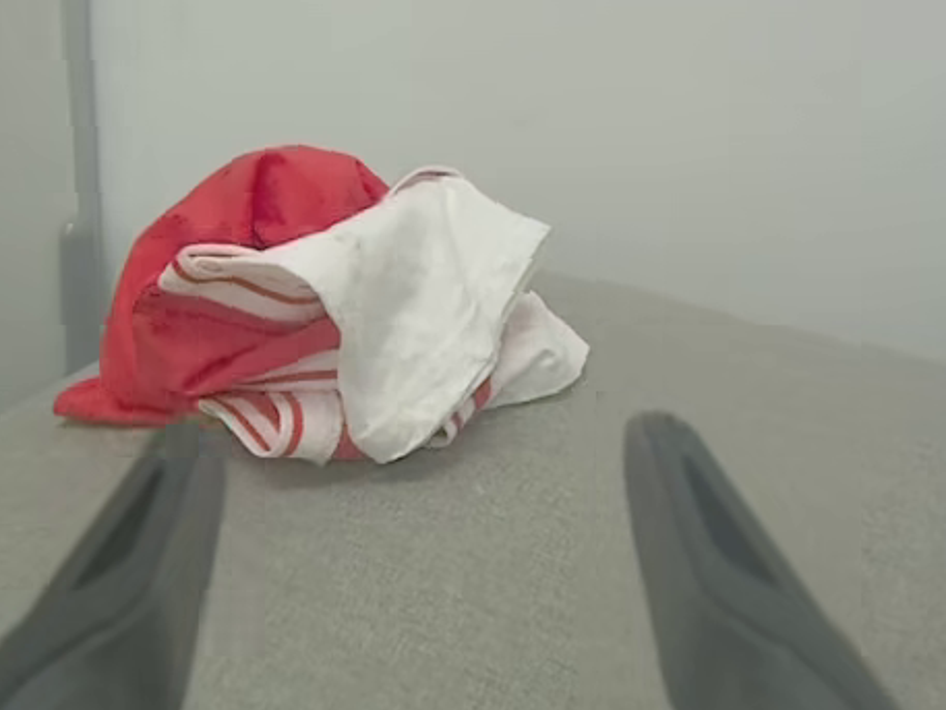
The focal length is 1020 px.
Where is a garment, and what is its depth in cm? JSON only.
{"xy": [340, 338], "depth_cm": 32.8}
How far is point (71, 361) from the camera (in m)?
0.95
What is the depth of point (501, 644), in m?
0.30
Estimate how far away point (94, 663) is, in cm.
7.7
